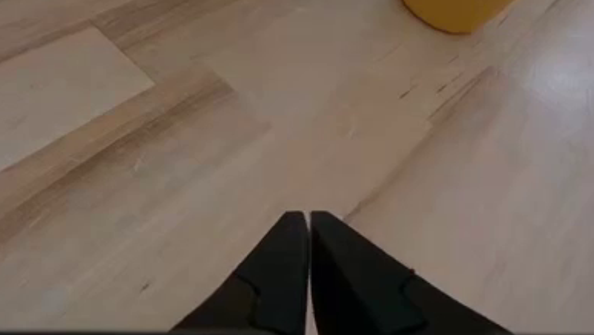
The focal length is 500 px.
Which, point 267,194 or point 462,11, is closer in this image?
point 267,194

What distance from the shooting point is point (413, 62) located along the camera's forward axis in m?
0.267

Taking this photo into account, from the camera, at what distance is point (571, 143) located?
0.886ft

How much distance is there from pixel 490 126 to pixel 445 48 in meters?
0.055

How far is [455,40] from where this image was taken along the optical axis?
0.291 meters

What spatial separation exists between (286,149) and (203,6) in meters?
0.089

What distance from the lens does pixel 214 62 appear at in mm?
222

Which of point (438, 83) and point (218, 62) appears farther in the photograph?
point (438, 83)

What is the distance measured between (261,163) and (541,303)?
0.411ft

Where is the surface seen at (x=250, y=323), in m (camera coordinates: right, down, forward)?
(-0.006, 0.019, 0.061)

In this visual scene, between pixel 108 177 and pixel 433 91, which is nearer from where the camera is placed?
pixel 108 177

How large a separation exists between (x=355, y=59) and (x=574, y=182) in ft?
0.408

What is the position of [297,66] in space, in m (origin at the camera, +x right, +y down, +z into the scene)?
(0.000, -0.048, 0.238)

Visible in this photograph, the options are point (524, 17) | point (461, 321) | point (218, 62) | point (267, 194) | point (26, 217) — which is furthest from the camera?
point (524, 17)

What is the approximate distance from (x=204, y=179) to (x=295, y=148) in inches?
1.68

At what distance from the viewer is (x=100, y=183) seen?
17.3cm

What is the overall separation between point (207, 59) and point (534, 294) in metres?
0.170

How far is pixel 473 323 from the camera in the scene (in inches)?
2.47

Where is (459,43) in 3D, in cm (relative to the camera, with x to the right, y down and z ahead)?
(9.3, -7.1, 29.0)

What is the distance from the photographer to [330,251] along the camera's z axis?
84 millimetres

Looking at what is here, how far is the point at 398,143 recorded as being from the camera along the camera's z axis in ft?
0.757

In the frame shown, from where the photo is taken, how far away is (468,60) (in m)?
0.283

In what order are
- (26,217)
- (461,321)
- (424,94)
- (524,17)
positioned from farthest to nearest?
(524,17) → (424,94) → (26,217) → (461,321)
